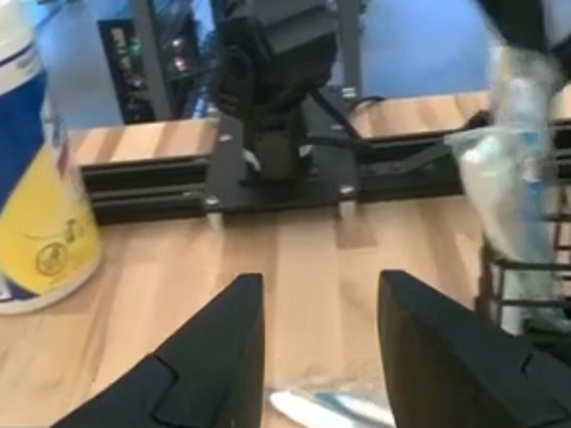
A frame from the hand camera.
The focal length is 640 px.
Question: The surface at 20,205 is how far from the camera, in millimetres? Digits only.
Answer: 410

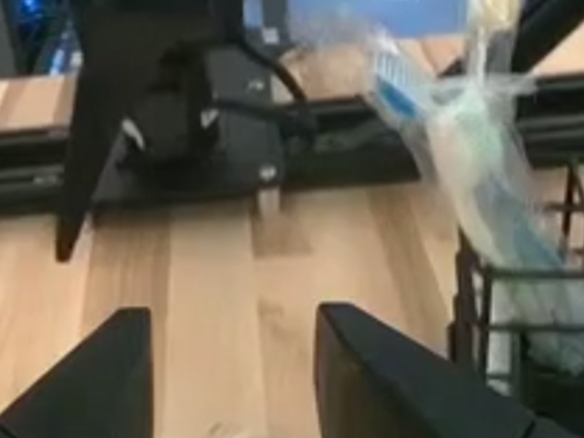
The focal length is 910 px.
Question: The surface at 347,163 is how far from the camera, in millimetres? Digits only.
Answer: 526

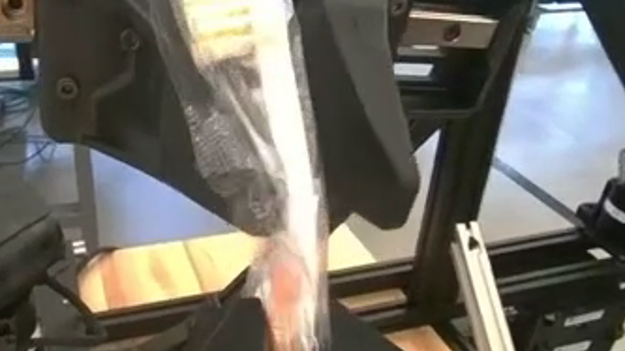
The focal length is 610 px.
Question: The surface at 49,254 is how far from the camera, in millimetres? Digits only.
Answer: 398

